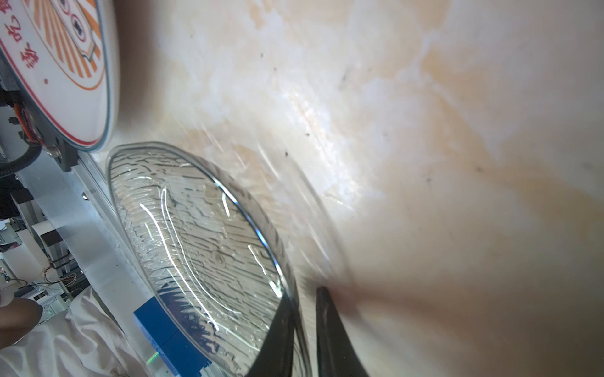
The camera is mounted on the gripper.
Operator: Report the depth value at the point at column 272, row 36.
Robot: 6.4 centimeters.
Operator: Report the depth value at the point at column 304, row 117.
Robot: 6.9 centimeters.
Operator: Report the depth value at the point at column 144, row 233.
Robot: 16.2 centimeters.
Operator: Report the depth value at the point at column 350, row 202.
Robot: 7.2 centimeters.
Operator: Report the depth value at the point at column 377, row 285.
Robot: 7.9 centimeters.
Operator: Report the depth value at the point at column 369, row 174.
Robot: 6.5 centimeters.
